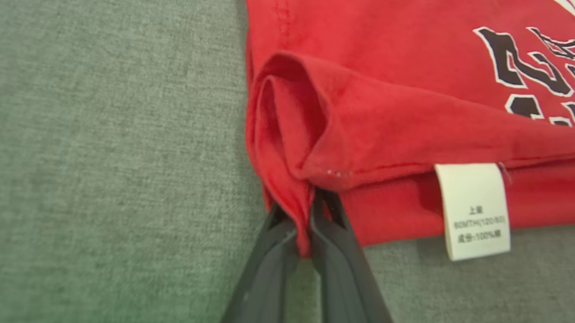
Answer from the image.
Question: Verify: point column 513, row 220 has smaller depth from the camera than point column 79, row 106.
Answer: no

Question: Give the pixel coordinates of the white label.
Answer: column 474, row 211

